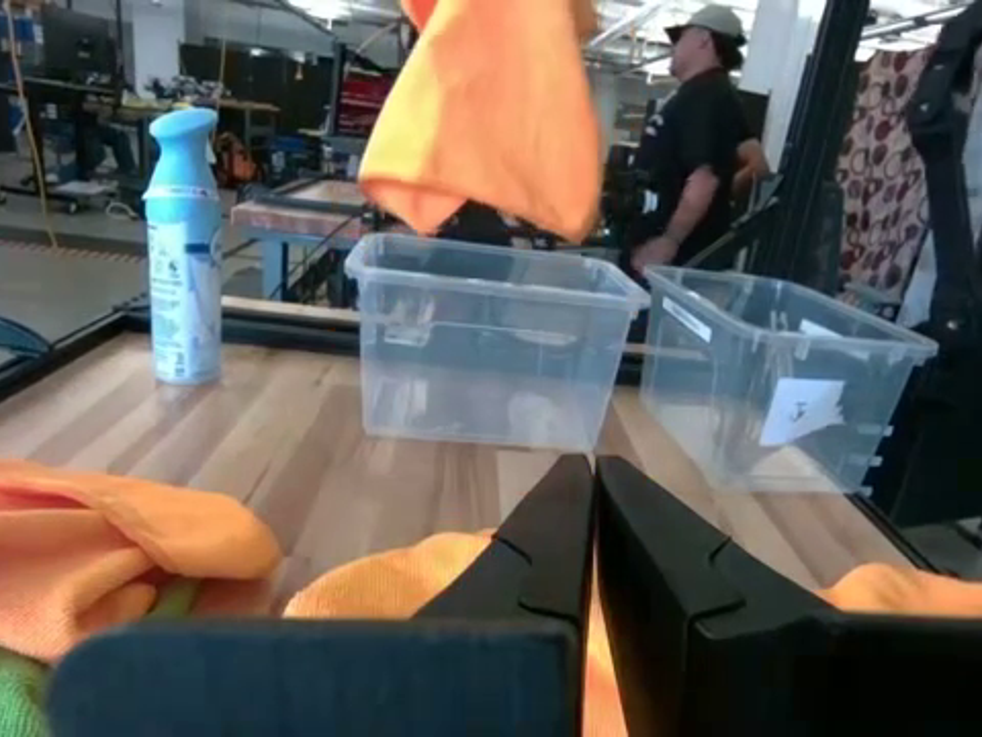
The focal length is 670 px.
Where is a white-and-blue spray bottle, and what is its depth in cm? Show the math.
Location: (185, 244)
Opposite edges: (182, 111), (182, 383)
Size in pixels = 383 − 111 = 272 px
Physical size ≈ 24.1 cm
Distance = focal length × physical size ÷ size in pixels = 670 × 24.1 ÷ 272 = 59.4 cm
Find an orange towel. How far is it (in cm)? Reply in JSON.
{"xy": [389, 584], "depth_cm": 32.1}
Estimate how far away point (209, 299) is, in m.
0.611
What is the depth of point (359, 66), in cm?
366.2
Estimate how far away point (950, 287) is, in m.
0.800
